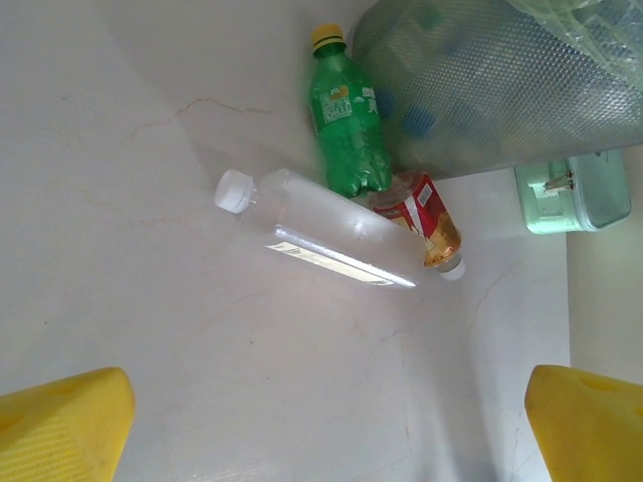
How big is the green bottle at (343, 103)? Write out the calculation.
Physical size: about 16.0 cm
Opposite edges: (326, 24), (363, 192)
Size in pixels = sqrt((363 - 326)^2 + (192 - 24)^2) = 172 px
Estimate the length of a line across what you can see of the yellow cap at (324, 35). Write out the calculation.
Physical size: about 2.9 cm
Opposite edges: (312, 39), (342, 31)
Size in pixels = sqrt((342 - 312)^2 + (39 - 31)^2) = 31 px
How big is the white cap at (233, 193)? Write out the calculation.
Physical size: about 2.9 cm
Opposite edges: (227, 209), (241, 173)
Size in pixels = sqrt((241 - 227)^2 + (209 - 173)^2) = 39 px
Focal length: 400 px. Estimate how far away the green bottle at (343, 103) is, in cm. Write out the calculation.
Distance from the camera = focal length * physical size / size in pixels = 400 * 16.0 / 172 = 37.2 cm
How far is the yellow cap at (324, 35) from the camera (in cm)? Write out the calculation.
Distance from the camera = focal length * physical size / size in pixels = 400 * 2.9 / 31 = 37.4 cm
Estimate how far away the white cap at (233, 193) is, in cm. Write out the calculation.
Distance from the camera = focal length * physical size / size in pixels = 400 * 2.9 / 39 = 29.7 cm
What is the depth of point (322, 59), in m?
0.367
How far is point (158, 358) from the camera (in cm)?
28.2
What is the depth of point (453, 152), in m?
0.383
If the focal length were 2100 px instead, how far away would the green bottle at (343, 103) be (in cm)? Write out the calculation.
Distance from the camera = focal length * physical size / size in pixels = 2100 * 16.0 / 172 = 195.3 cm
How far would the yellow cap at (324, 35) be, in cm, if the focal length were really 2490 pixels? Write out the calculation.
Distance from the camera = focal length * physical size / size in pixels = 2490 * 2.9 / 31 = 232.9 cm
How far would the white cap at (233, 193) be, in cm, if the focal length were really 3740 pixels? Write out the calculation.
Distance from the camera = focal length * physical size / size in pixels = 3740 * 2.9 / 39 = 278.1 cm
